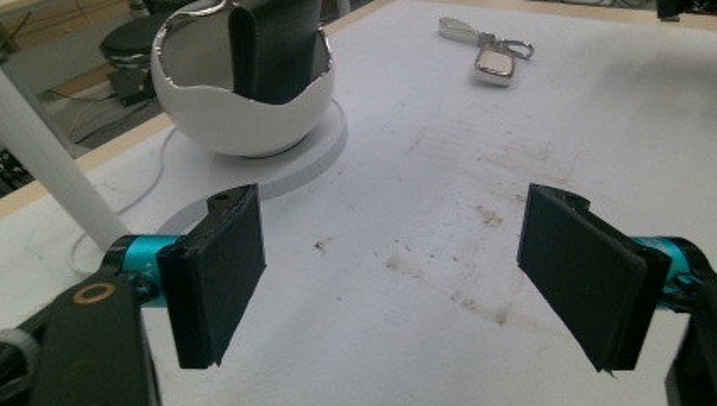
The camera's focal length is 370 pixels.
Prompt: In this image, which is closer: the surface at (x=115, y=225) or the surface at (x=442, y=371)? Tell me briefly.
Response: The surface at (x=442, y=371), by the look of it.

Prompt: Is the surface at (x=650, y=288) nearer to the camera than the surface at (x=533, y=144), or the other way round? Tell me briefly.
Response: The closer one is the surface at (x=650, y=288).

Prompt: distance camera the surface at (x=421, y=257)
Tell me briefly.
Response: The camera is 23.2 cm from the surface at (x=421, y=257).

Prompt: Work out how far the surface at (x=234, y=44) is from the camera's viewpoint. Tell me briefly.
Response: Looks like 21.4 cm.

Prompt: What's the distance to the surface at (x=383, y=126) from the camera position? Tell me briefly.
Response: Depth: 34.4 cm.

